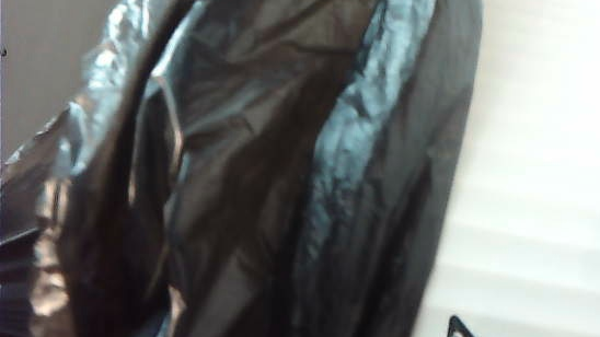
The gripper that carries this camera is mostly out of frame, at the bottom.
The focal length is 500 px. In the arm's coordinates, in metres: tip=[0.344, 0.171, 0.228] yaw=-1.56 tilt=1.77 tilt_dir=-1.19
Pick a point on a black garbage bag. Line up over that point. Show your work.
Black garbage bag: at (230, 207)
Going straight down, the gripper lands at: (310, 323)
Error right in the picture ≈ 0.016 m (as if seen from straight overhead; perspective puts the point's pixel left of the landing spot)
Error up in the picture ≈ -0.008 m (as if seen from straight overhead; perspective puts the point's pixel above the landing spot)
Picture right, in the arm's axes = (cos(yaw), sin(yaw)) = (cos(-1.56), sin(-1.56)) = (0.011, -1.000)
Picture up, in the arm's axes = (-sin(yaw), cos(yaw)) = (1.000, 0.011)
Move = error right × picture right + error up × picture up = 0.016 × (0.011, -1.000) + (-0.008) × (1.000, 0.011) = (-0.008, -0.016) m
Target = tip + move = (0.344, 0.171) + (-0.008, -0.016) = (0.336, 0.155) m
Distance to move = √((-0.008)² + (-0.016)²) = 0.018 m
Lined up already (within 0.02 m)? 0.018 < 0.02, so yes
